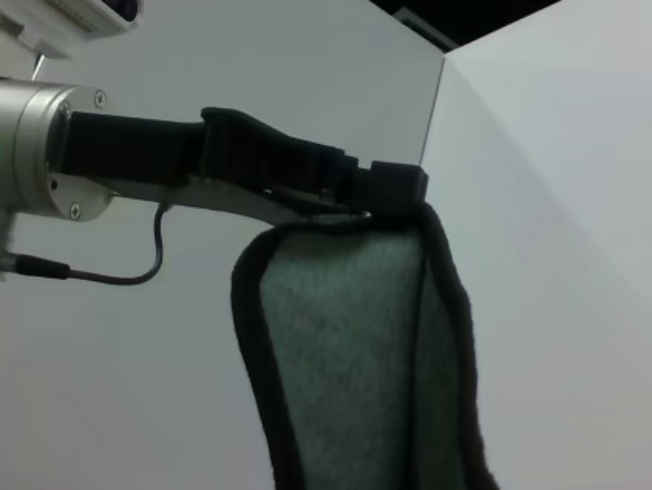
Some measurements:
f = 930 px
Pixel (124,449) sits 750 millimetres from the camera.
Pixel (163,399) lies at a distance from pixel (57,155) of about 431 millimetres.
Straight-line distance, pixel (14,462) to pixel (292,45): 481 millimetres.
